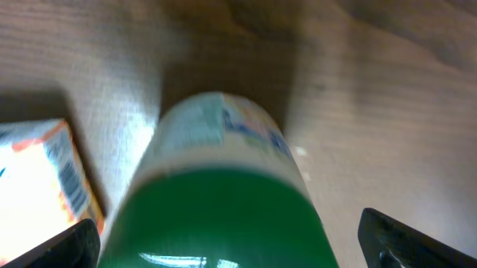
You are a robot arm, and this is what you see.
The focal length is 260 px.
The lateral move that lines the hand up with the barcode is seven centimetres left.
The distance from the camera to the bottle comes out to six centimetres.
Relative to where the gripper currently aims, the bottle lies zero centimetres left and three centimetres up.
